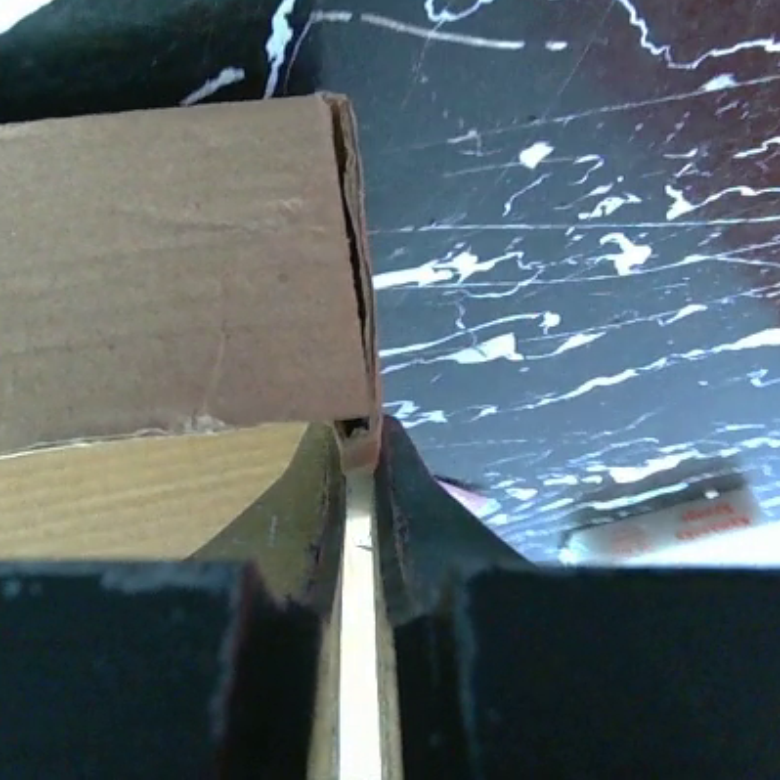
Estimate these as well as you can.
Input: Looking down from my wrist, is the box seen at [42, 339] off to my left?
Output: yes
